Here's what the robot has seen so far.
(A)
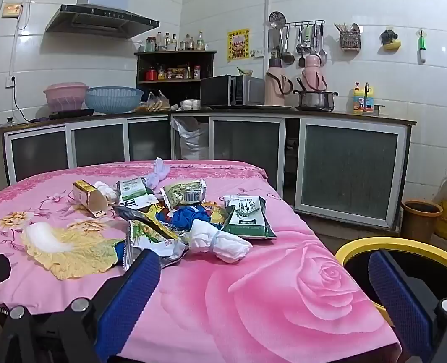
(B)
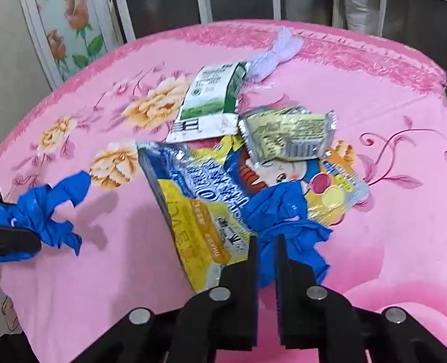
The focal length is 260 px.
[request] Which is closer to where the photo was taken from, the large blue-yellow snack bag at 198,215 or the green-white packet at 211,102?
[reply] the large blue-yellow snack bag
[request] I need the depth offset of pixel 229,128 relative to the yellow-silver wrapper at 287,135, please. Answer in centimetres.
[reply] 5.1 centimetres
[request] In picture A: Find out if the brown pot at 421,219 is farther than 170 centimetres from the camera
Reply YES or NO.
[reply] NO
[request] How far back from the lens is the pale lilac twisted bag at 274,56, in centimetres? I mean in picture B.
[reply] 38.7 centimetres
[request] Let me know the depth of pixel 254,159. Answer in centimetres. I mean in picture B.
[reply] 25.5 centimetres
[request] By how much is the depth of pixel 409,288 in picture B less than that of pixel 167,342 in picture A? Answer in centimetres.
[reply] 5.1 centimetres
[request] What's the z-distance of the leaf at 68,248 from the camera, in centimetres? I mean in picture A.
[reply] 33.2 centimetres
